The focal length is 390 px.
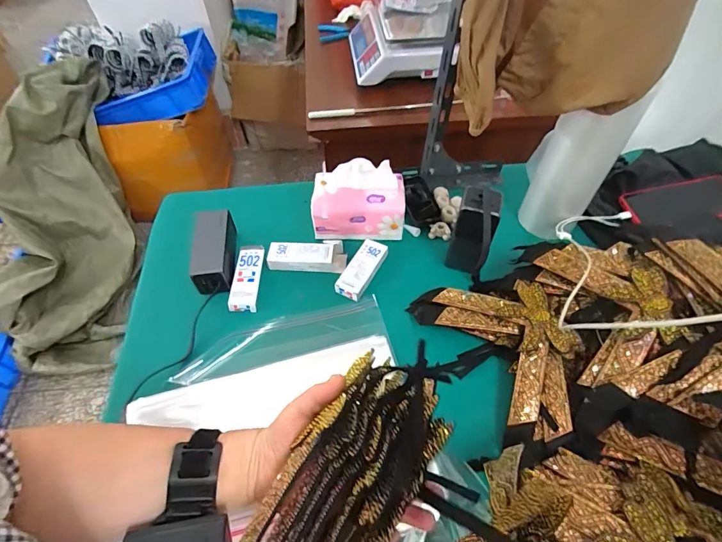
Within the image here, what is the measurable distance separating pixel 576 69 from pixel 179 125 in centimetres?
135.1

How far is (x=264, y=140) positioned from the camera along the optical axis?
1898 mm

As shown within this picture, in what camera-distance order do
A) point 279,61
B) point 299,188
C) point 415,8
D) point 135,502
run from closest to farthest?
point 135,502 < point 299,188 < point 415,8 < point 279,61

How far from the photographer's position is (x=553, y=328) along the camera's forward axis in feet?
1.569

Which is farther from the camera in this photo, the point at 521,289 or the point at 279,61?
the point at 279,61

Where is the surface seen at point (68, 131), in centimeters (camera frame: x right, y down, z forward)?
(-98.2, -46.7, 130.5)

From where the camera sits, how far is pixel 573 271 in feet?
1.615

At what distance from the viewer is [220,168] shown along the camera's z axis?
1540 millimetres

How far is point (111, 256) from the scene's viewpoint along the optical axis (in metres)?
1.411

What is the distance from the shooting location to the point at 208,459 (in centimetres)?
30.5

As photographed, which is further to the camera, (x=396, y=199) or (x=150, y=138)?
(x=150, y=138)

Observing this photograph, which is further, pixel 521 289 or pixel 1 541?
pixel 521 289

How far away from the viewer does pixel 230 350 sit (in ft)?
1.686

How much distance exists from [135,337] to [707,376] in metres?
0.709

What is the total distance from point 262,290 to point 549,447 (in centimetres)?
41.9

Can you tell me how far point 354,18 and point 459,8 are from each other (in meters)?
0.843

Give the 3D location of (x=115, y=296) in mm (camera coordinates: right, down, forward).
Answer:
(-864, 91, 1370)

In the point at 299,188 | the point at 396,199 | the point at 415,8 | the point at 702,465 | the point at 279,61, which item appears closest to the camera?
the point at 702,465

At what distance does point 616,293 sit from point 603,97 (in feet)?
0.724

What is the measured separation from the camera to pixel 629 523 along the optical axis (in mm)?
365

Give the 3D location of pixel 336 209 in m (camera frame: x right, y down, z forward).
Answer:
(-0.036, -0.093, 0.589)

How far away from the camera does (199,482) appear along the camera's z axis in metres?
0.296

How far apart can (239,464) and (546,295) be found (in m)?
0.409
